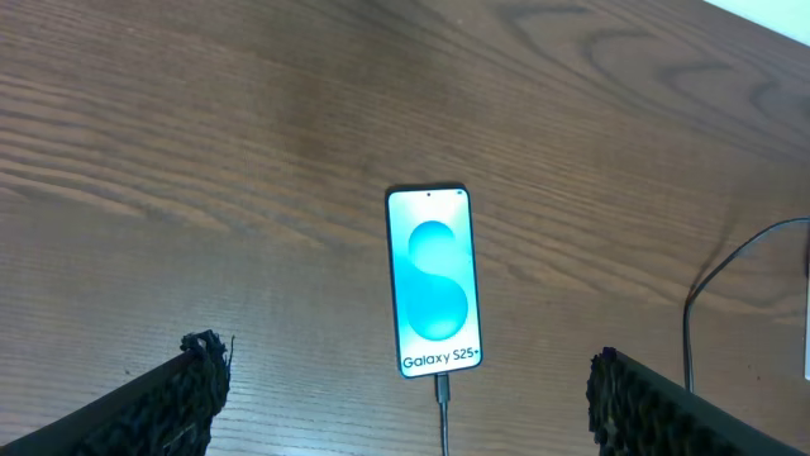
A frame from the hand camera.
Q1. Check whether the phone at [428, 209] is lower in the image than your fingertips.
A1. No.

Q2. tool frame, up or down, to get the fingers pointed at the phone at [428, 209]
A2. Down.

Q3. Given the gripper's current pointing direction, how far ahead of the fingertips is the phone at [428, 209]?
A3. 25.5 cm.

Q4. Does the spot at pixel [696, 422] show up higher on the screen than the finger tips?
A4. No.

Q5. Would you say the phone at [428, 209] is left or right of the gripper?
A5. Right.

